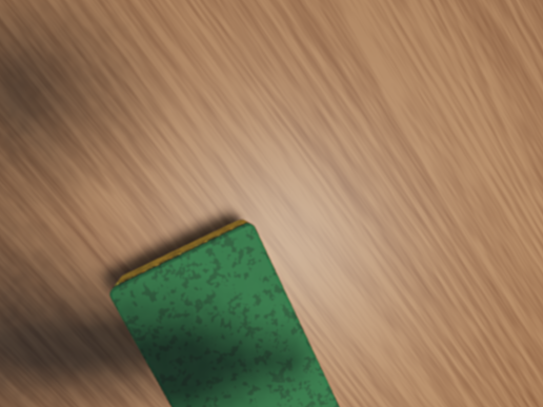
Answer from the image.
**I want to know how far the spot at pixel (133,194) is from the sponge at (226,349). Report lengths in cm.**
7.9 cm

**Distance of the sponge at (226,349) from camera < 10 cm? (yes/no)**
no

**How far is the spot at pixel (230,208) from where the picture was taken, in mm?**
195 mm

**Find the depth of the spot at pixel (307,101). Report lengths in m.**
0.200 m

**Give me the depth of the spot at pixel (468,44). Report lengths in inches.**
8.5 in

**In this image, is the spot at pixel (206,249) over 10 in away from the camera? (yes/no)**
no

